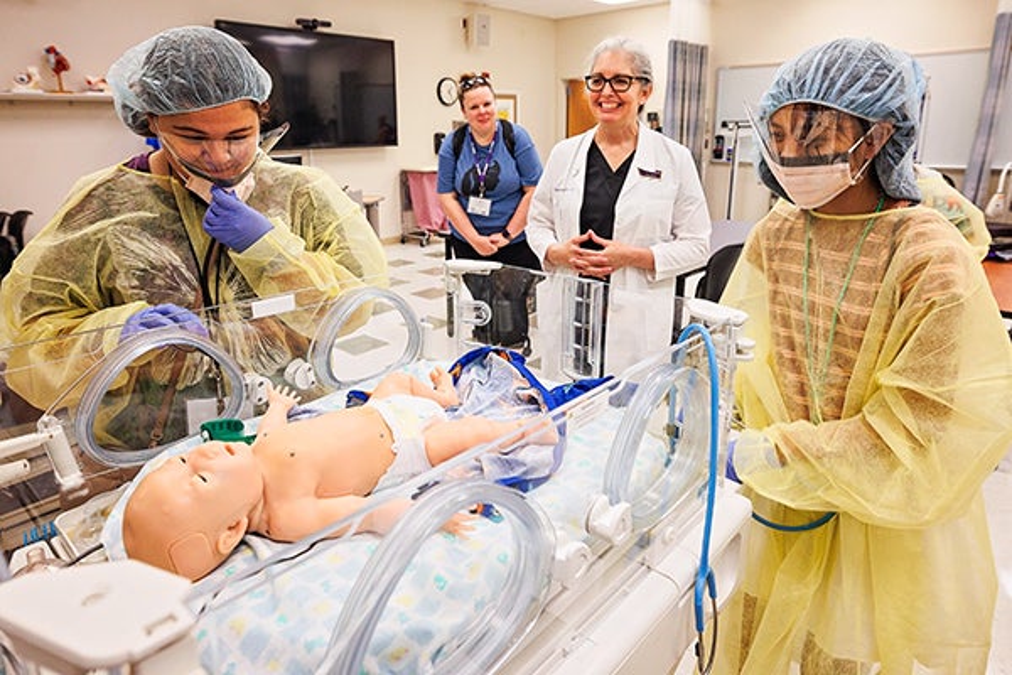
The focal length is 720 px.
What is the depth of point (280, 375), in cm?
140.4
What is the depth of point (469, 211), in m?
2.77
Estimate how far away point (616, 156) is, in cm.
192.2
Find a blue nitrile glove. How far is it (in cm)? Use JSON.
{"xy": [162, 321], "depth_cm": 119.3}
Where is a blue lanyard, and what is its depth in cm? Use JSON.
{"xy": [479, 166], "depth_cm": 270.5}
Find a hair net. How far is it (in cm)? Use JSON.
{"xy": [859, 97], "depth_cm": 109.4}
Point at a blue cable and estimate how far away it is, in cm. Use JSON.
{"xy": [712, 480], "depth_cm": 99.4}
